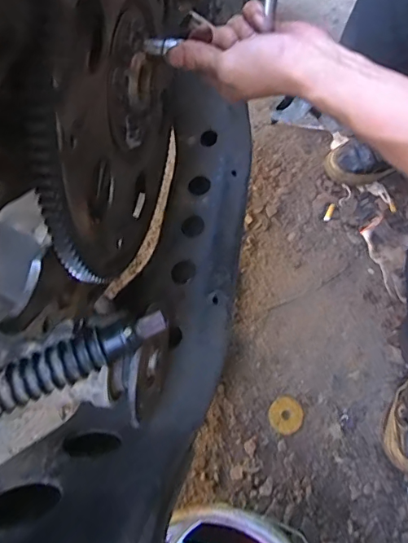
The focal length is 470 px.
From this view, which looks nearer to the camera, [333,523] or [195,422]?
[195,422]

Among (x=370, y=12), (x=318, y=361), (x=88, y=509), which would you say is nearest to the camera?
(x=88, y=509)

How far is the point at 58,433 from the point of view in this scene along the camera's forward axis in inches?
19.99

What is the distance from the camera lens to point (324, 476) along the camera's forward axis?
0.820m

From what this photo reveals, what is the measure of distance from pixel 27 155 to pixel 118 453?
0.313 metres

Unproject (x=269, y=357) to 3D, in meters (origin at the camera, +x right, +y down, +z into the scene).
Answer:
(0.126, 0.154, 0.894)

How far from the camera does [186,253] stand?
1.974ft

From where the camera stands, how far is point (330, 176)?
3.209ft

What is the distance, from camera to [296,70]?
0.325 metres

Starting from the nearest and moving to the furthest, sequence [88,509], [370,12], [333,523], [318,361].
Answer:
1. [88,509]
2. [370,12]
3. [333,523]
4. [318,361]

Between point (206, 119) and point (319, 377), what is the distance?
19.96 inches

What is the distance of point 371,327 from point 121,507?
0.624m

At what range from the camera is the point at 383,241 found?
0.925 meters

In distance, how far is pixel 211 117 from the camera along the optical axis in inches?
25.97

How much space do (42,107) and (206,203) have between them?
399mm

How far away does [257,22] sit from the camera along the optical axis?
13.89 inches

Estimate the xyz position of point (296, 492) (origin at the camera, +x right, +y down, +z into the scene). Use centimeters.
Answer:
(15.6, 35.2, 81.6)

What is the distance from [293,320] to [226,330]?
0.351m

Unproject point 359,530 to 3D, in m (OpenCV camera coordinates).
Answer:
(0.250, 0.401, 0.791)

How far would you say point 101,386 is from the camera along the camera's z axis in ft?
1.480

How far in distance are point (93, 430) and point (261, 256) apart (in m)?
0.541

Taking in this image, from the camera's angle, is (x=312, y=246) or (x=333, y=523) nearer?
(x=333, y=523)

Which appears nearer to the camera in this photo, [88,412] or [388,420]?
[88,412]
